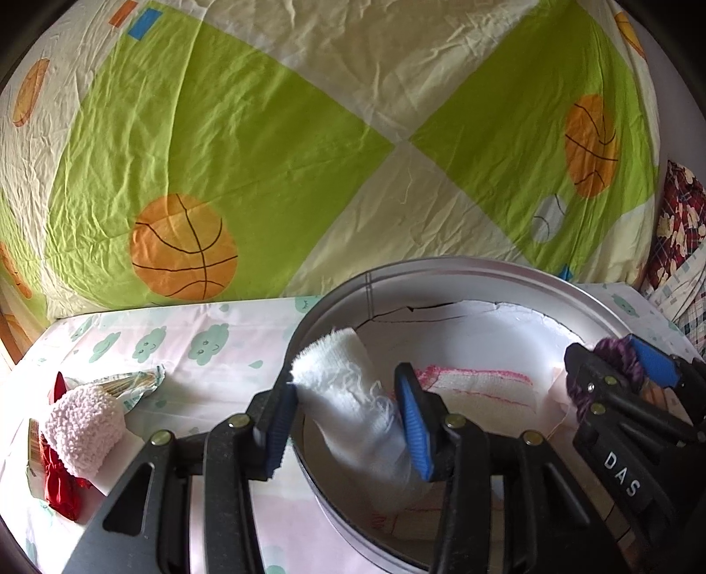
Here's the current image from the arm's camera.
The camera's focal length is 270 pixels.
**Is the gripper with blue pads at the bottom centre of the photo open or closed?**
The gripper is open, with its two jaws held apart.

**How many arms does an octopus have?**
An octopus has eight arms.

**how much behind the spot at pixel 328,133 is the spot at pixel 510,256
I need it in centimeters. A rough figure will do. Number only.**
9

**Which of these two is further from the camera: the spot @ 353,398, the spot at pixel 142,246?**
spot at pixel 142,246

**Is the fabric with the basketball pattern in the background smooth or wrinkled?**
The fabric with the basketball pattern is wrinkled.

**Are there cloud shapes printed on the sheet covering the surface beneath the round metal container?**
Yes, cloud shapes are printed on the sheet.

**Could you work out the distance between the spot @ 353,398 and the spot at pixel 473,471 (centimeters)? A rough figure will do. Number only.**
5

